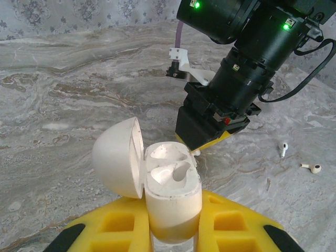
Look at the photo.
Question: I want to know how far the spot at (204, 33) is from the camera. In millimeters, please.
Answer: 212 millimeters

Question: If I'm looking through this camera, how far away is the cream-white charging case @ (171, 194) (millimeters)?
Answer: 65 millimeters

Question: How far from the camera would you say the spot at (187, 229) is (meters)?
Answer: 0.071 meters

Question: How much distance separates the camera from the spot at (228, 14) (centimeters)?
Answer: 19.2 centimeters

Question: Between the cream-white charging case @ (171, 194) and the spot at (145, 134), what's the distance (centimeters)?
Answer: 25.8 centimeters

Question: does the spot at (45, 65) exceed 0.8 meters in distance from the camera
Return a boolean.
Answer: False

